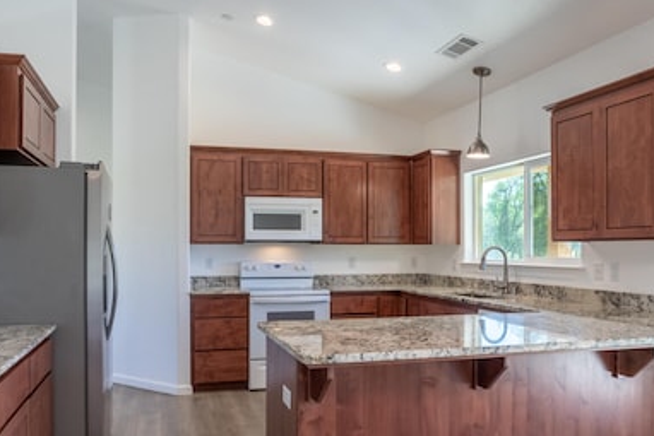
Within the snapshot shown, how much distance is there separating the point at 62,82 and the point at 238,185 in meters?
1.95

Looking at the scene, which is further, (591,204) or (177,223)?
(177,223)

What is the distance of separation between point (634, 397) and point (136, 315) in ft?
12.8

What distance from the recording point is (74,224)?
2.69 metres

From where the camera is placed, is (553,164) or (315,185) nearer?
(553,164)

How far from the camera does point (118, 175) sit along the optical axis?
4.83 meters

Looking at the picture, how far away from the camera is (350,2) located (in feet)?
12.5

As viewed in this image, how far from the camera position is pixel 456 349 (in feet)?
6.58

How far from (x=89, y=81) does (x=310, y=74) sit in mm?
2850

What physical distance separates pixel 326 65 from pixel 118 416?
11.8 ft

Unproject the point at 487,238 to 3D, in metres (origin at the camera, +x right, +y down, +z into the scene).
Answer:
(1.49, 0.21, 5.12)

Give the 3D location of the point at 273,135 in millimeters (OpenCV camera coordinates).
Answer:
(-588, -858, 5683)

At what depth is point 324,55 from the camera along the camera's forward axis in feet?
16.2

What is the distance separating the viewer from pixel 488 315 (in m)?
3.44

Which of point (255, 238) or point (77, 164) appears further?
point (255, 238)

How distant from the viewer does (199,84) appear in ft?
18.0

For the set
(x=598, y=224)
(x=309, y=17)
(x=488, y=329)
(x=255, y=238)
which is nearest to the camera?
(x=488, y=329)

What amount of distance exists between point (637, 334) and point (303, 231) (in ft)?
10.9

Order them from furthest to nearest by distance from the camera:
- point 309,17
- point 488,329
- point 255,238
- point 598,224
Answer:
point 255,238 → point 309,17 → point 598,224 → point 488,329

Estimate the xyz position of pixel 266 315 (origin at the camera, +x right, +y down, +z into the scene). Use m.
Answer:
(-0.57, 0.91, 4.83)

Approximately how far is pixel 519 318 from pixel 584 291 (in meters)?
1.17

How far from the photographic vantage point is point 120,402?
4.26 m

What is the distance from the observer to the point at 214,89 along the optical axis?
552 cm
